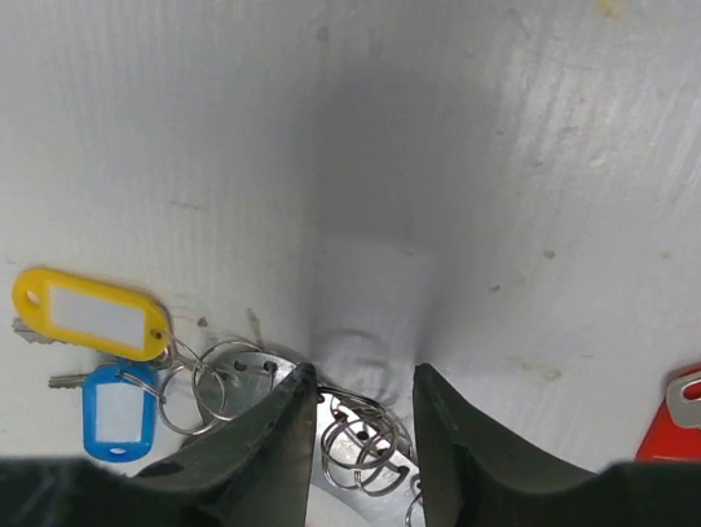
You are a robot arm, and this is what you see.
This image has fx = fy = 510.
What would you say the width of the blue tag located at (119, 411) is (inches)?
A gripper closing on the blue tag located at (119, 411) needs an opening of about 0.9in.

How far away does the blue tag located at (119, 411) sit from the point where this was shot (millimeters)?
The distance from the camera to the blue tag located at (119, 411) is 171mm.

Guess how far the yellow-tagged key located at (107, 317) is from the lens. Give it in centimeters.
Looking through the camera, the yellow-tagged key located at (107, 317) is about 15.2cm away.

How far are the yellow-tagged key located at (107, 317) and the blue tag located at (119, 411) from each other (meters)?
The real-world distance between the yellow-tagged key located at (107, 317) and the blue tag located at (119, 411) is approximately 0.037m.

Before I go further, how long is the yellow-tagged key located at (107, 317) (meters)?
The real-world length of the yellow-tagged key located at (107, 317) comes to approximately 0.048m.

